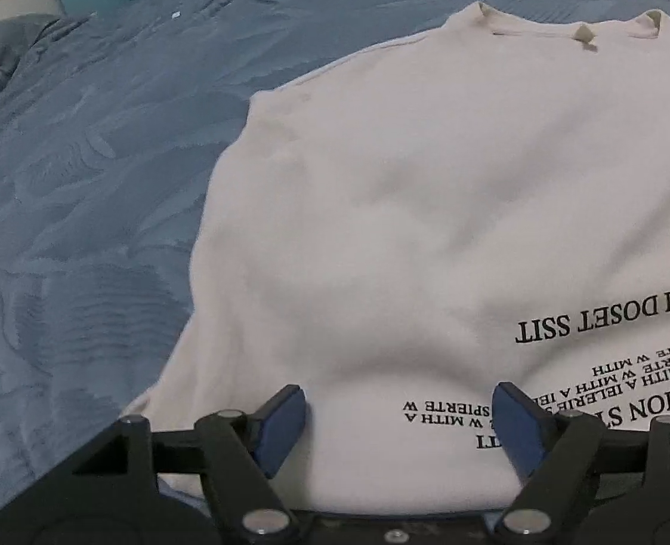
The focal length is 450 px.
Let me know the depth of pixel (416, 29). 38.6 centimeters
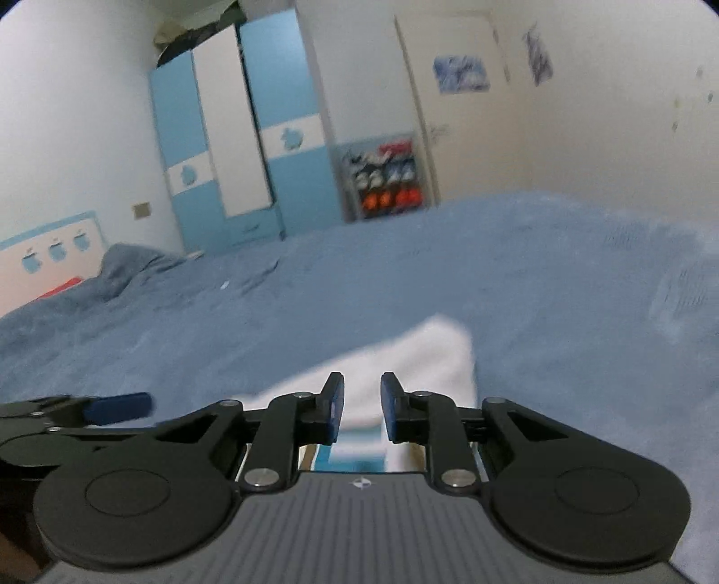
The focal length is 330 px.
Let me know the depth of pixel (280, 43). 166.2 centimeters
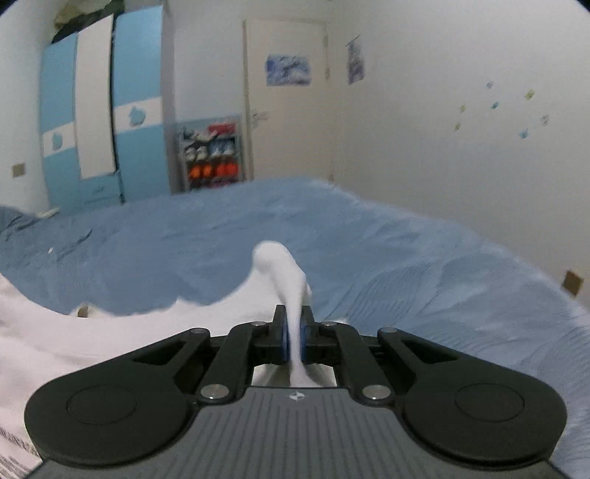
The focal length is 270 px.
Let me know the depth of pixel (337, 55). 204.6 centimeters
